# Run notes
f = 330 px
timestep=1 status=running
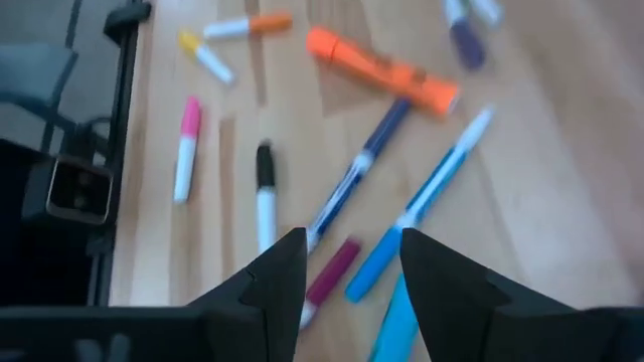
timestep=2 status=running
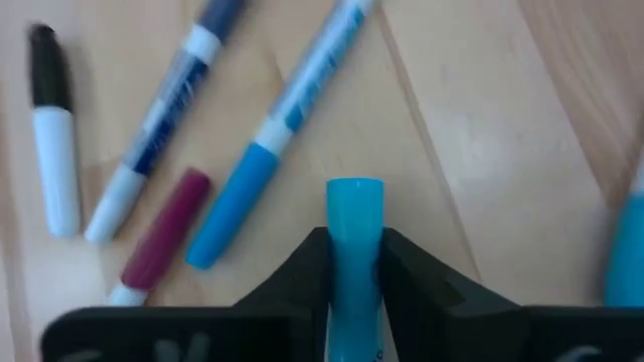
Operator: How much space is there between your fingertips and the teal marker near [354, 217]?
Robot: 0.020 m.
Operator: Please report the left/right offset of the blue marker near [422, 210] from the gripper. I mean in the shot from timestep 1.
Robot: 0.046 m right.
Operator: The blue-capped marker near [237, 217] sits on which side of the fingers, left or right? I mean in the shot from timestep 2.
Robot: Left.
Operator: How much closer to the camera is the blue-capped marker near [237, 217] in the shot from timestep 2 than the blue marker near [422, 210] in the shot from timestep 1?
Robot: 0.074 m.
